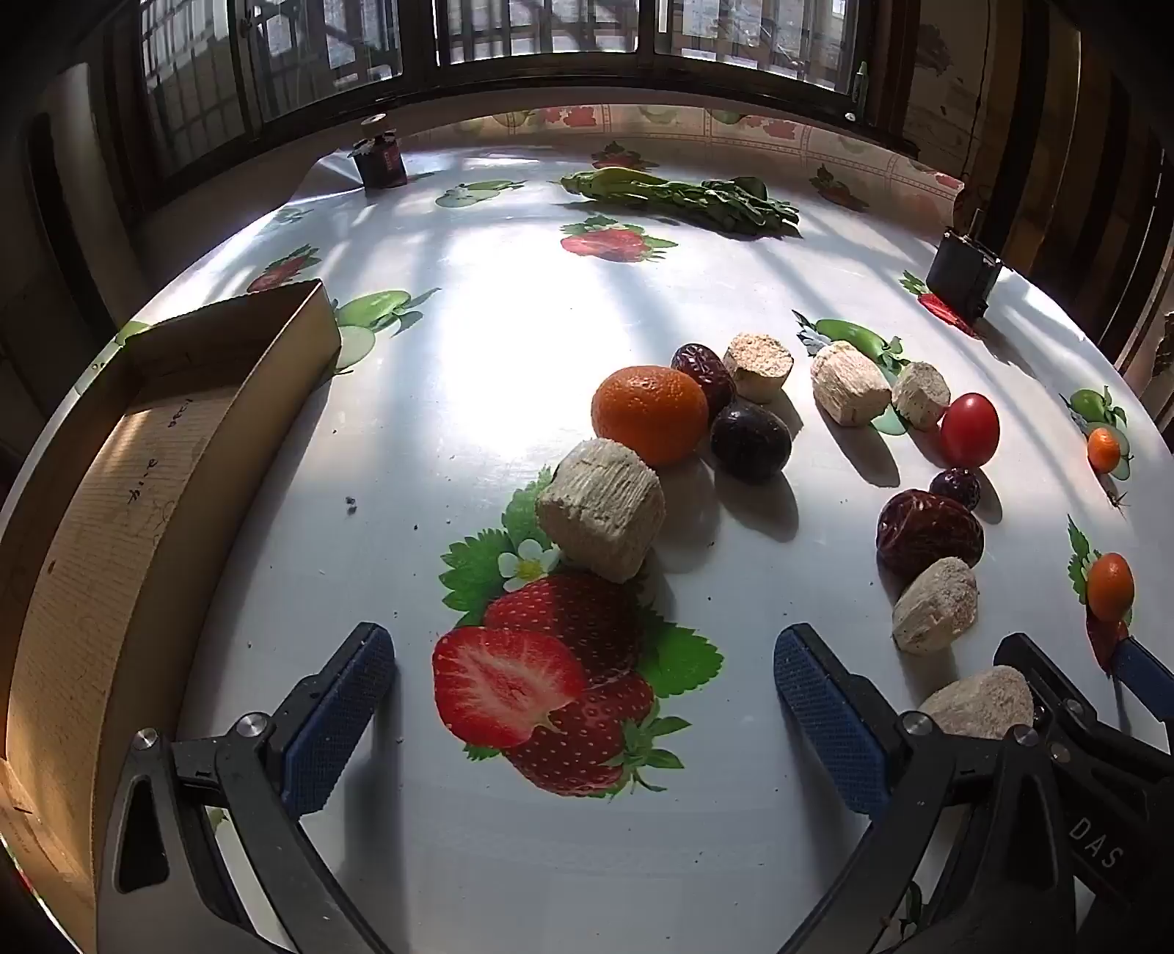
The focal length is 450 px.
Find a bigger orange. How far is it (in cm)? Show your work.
Pixel: (654, 409)
Opposite edges: (602, 382), (700, 438)
Apparent span = sqrt((700 - 602)^2 + (438 - 382)^2) = 113 px
Physical span ≈ 3.4 cm
Depth = focal length * physical span / apparent span = 450 * 3.4 / 113 = 13.5 cm
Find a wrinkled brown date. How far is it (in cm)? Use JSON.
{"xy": [923, 528], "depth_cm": 10.7}
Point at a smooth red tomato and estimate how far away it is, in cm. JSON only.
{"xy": [963, 412], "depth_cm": 13.5}
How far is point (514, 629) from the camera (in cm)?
11.5
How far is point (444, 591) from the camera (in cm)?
12.0
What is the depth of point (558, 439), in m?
0.153
